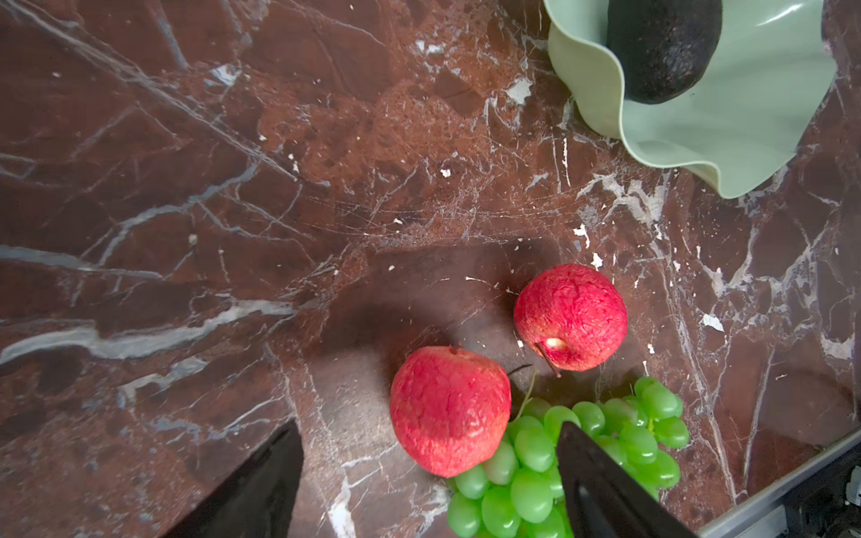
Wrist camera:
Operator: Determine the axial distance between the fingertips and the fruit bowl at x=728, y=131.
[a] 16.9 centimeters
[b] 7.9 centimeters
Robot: [a]
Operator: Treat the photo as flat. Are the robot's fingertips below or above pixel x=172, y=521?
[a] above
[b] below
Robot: [a]
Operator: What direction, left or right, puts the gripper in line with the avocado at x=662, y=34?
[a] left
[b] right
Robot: [b]
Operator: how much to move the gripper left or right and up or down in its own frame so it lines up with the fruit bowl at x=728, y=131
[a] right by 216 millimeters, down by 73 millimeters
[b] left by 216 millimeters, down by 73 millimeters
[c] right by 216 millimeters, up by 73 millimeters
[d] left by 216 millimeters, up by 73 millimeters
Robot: [c]
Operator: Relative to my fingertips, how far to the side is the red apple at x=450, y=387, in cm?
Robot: Right by 1.0 centimeters.
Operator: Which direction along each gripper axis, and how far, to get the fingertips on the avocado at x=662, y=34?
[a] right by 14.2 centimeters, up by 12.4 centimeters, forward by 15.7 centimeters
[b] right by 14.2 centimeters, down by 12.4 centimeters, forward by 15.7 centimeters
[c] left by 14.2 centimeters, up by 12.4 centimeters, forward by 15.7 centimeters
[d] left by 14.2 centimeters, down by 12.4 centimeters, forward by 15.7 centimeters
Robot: [a]
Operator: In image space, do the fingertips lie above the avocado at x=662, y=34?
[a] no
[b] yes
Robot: [a]
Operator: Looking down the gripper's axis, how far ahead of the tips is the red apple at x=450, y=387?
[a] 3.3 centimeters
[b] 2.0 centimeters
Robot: [a]
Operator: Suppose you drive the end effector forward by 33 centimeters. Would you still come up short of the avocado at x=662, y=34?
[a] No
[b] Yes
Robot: [a]
